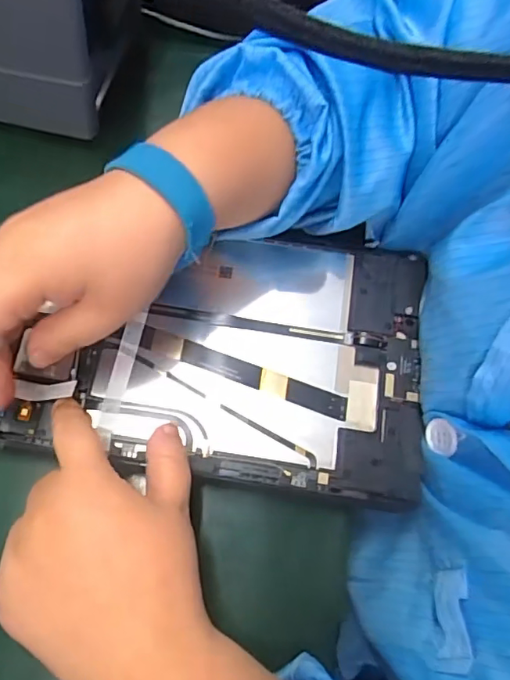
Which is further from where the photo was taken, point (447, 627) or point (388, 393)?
point (388, 393)

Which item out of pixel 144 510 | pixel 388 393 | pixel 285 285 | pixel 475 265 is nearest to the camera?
pixel 144 510

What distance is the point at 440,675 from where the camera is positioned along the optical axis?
213 mm

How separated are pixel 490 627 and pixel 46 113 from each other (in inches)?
14.78

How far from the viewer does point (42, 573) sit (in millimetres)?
191

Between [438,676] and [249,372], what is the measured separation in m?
0.163

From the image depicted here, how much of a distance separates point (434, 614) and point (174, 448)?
13.8 centimetres

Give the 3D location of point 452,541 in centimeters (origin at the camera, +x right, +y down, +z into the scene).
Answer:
(8.7, 9.0, 23.5)

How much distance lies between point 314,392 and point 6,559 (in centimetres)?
17.0

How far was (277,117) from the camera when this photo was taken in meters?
0.276

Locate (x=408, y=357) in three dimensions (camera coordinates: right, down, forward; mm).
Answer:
(83, 11, 296)

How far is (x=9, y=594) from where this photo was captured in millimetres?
194

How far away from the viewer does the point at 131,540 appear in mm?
204

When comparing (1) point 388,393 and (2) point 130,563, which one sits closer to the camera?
(2) point 130,563

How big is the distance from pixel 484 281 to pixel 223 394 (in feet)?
0.444

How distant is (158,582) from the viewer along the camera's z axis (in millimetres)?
200

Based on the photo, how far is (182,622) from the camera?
0.638 feet

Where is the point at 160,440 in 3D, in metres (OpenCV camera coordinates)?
(-0.046, 0.049, 0.247)

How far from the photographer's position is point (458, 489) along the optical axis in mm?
243

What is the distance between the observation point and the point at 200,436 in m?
0.271

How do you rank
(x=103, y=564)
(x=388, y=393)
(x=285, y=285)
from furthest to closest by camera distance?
(x=285, y=285)
(x=388, y=393)
(x=103, y=564)

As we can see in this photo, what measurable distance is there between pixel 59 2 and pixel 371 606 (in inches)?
13.88
